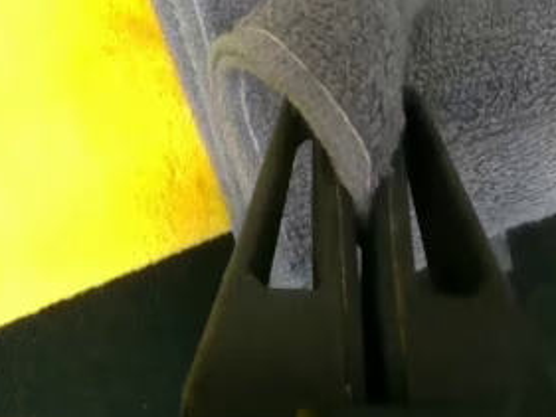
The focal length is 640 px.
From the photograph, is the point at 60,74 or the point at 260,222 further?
the point at 60,74

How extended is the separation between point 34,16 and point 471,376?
0.410 ft

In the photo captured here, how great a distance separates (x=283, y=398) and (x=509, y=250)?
0.138m

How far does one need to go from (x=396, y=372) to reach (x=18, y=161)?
11.4 centimetres

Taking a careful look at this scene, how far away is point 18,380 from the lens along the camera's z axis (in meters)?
0.173

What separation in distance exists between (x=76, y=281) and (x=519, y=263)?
12.8 cm

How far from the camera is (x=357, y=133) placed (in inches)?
3.68

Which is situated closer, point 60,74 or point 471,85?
point 471,85

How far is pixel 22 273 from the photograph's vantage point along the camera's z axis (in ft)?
0.528

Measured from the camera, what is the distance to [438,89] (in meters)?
0.129

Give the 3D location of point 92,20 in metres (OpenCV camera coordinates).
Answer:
(-0.044, -0.045, 0.149)

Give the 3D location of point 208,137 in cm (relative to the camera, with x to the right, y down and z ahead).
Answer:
(-1.6, -1.7, 15.1)

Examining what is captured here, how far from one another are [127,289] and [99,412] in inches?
1.43

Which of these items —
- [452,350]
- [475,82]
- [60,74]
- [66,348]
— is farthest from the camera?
[66,348]

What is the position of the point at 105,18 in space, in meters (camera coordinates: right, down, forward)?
(-0.041, -0.045, 0.150)

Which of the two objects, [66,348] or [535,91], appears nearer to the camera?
[535,91]

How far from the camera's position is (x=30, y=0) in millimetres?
146

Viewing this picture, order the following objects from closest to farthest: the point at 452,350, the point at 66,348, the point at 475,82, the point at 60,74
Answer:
1. the point at 452,350
2. the point at 475,82
3. the point at 60,74
4. the point at 66,348

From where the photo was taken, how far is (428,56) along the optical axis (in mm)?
127

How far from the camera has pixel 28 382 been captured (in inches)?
6.84

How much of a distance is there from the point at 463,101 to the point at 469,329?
66 mm

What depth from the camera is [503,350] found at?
0.077m

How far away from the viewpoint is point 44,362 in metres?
0.173
